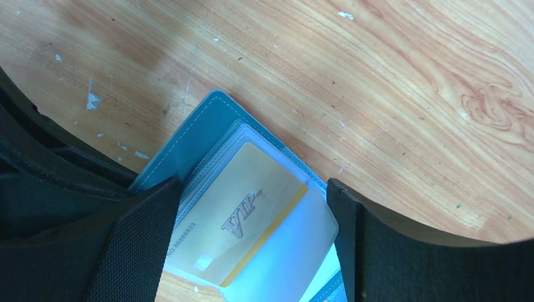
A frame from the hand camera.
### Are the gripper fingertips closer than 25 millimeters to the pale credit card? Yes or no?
yes

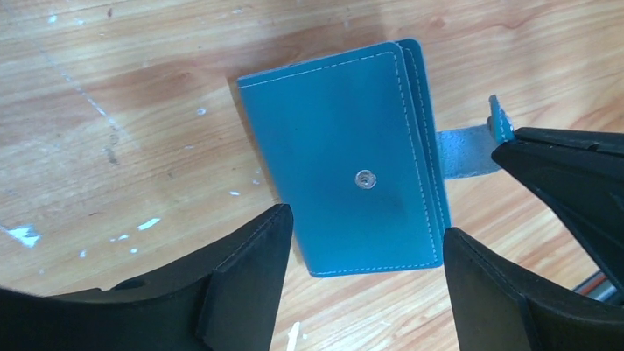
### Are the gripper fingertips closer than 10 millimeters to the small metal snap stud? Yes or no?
no

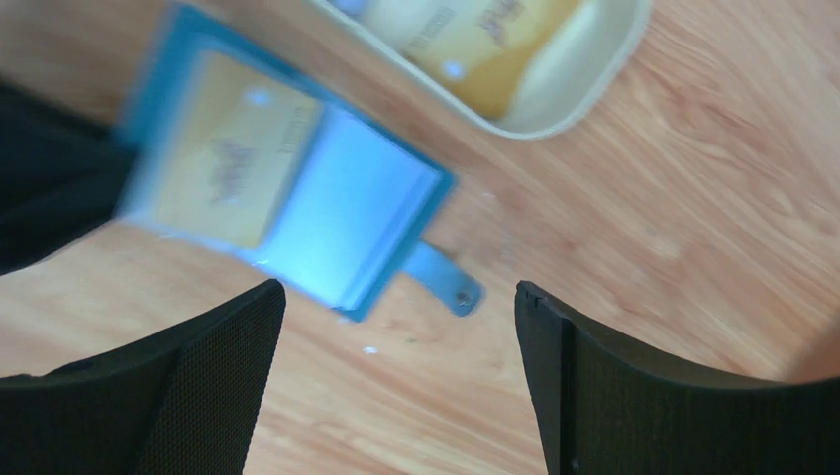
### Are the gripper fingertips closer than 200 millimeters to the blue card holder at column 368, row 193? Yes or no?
yes

